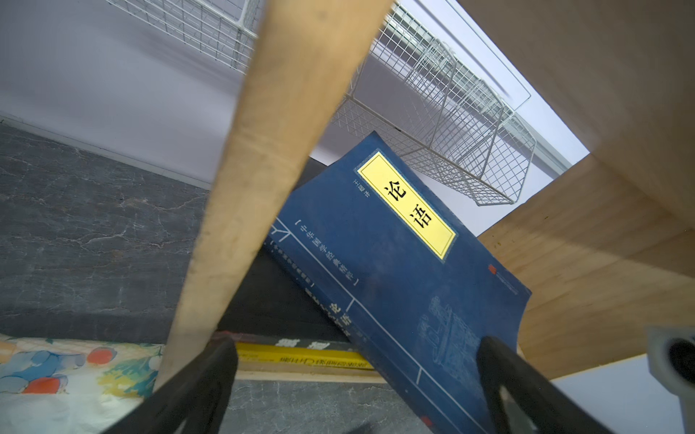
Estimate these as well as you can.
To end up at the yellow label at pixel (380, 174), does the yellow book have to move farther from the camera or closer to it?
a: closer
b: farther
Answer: b: farther
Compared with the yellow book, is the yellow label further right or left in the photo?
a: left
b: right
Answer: b: right
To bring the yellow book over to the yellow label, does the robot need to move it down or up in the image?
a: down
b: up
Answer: b: up
